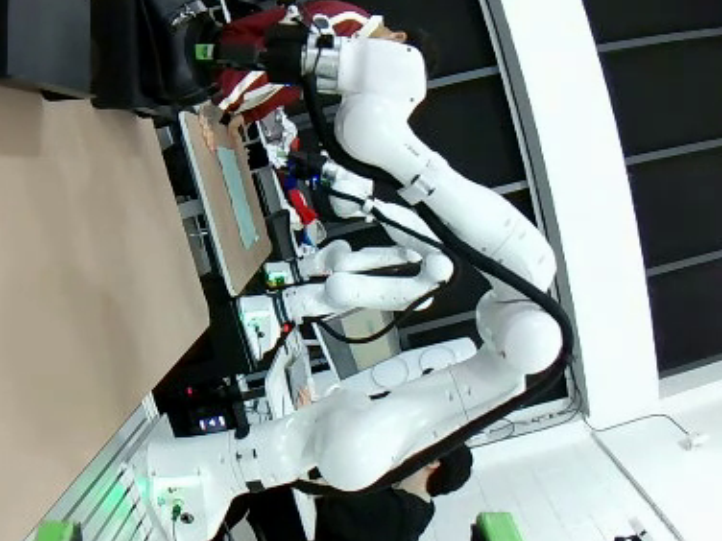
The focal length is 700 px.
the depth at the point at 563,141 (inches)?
168.6 inches.
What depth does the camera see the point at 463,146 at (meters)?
4.639 meters.
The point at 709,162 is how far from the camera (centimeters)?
425.7 centimeters.
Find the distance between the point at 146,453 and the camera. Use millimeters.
1063 millimeters.
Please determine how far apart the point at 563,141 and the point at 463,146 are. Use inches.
27.3 inches.
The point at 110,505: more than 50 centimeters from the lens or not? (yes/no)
Yes.
